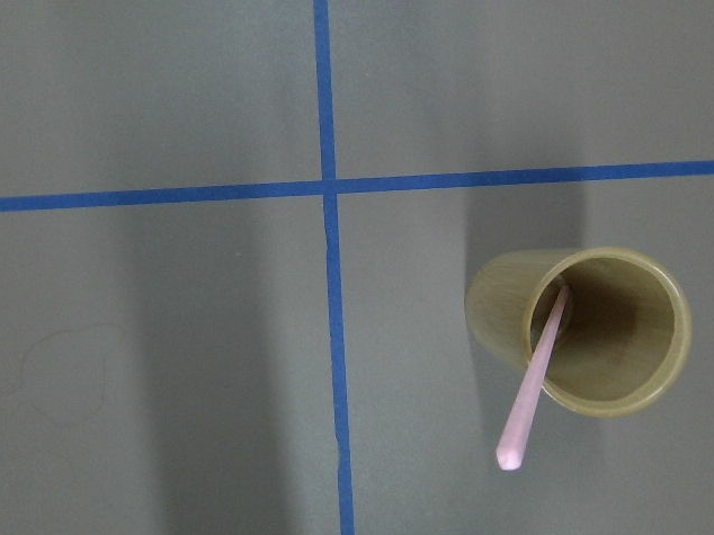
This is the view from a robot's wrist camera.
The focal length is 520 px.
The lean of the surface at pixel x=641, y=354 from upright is 0 deg.
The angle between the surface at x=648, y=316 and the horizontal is 90 deg.
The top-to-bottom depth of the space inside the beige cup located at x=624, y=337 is 12 cm.
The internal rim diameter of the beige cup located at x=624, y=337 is 7 cm.
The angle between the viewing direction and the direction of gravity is 3 deg.
